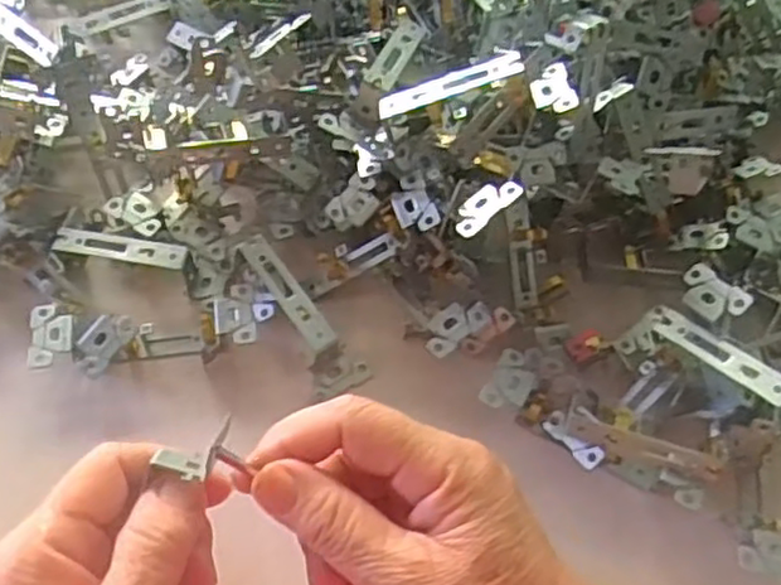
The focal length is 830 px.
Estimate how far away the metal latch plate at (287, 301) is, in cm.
40.2
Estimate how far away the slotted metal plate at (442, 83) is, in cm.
37.7
